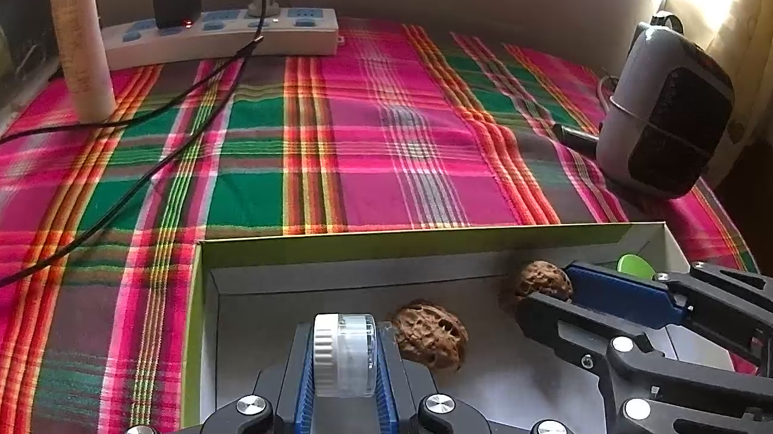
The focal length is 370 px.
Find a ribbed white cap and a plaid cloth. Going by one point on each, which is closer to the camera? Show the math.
Ribbed white cap: at (344, 355), depth ≈ 10.4 cm
Plaid cloth: at (343, 146), depth ≈ 21.0 cm
Comparison: 10.4 < 21.0
Closer: ribbed white cap
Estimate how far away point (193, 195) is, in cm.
17.7
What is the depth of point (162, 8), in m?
0.256
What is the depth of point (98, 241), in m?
0.153
